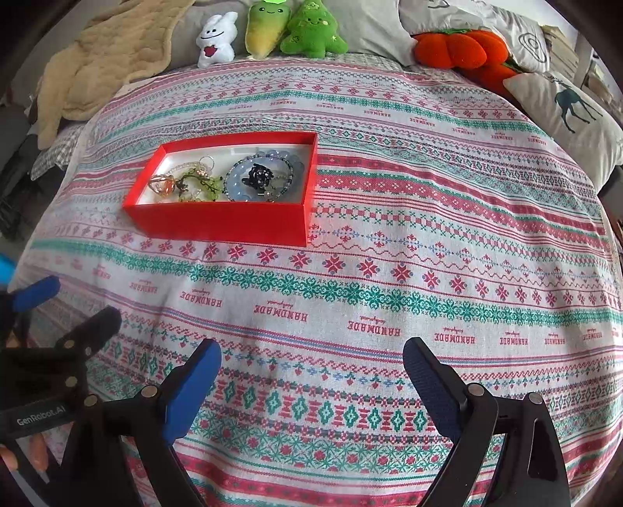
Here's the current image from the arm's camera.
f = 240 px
### please estimate depth for the spot at <354, 328>
roughly 0.173 m

### How distant is the spot at <489, 181> from the spot at <354, 328>?
roughly 0.279 m

### How far is the spot at <296, 226> from where the picture was taken?
roughly 0.182 m

### Estimate depth: the spot at <256, 343>.
roughly 0.171 m

### Depth of the spot at <413, 181> from the viewer?
roughly 0.225 m

### Is the spot at <220, 290> farther from the camera than the spot at <489, 181>, or is it the other way around?
the spot at <489, 181>

### What is the Euclidean distance between the spot at <413, 181> and the spot at <405, 326>?
roughly 0.152 m

